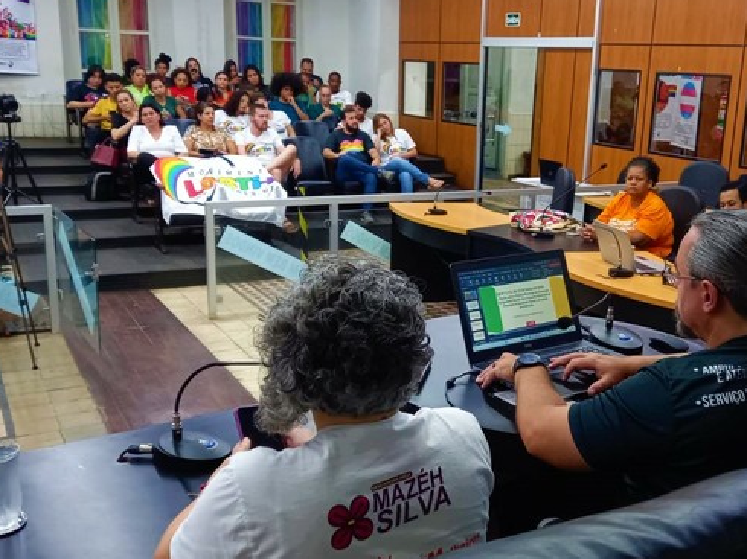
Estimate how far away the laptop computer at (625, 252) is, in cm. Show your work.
Edge pixels: (592, 224), (658, 273)
Physical size across the line of sight ≈ 37.5 cm
Size in the image = sqrt((658 - 592)^2 + (273 - 224)^2) = 82 px
Focal length ≈ 820 px
Distance = focal length * physical size / size in the image = 820 * 37.5 / 82 = 375.0 cm
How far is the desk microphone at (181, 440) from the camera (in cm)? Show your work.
Edge pixels: (259, 361), (164, 471)
Physical size across the line of sight ≈ 30.3 cm
Size in the image = sqrt((259 - 164)^2 + (471 - 361)^2) = 145 px
Distance = focal length * physical size / size in the image = 820 * 30.3 / 145 = 171.4 cm
